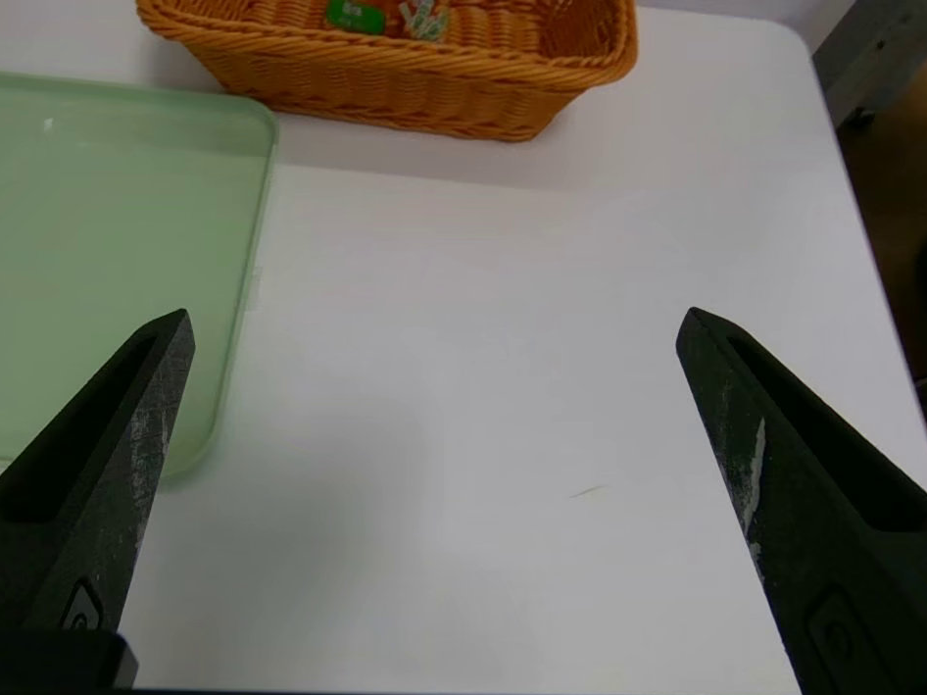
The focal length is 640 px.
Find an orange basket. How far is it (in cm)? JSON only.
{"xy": [484, 84], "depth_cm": 37.9}
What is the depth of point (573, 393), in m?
0.365
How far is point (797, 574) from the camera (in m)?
0.083
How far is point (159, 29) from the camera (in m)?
0.359
